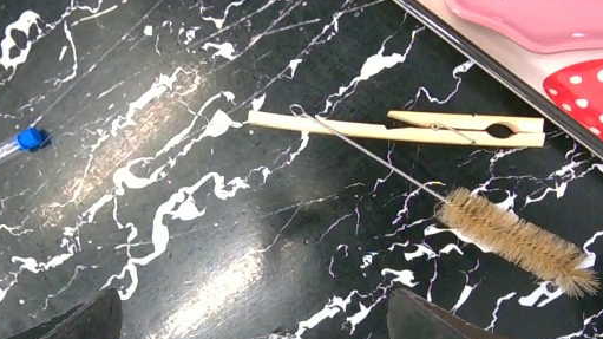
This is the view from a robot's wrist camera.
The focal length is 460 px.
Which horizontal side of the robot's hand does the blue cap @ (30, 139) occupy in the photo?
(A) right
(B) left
B
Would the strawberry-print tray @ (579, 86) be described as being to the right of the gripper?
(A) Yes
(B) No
A
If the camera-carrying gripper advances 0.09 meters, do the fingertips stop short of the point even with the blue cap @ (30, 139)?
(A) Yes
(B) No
A
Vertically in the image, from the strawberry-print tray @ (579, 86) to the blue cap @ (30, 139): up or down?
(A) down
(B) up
A
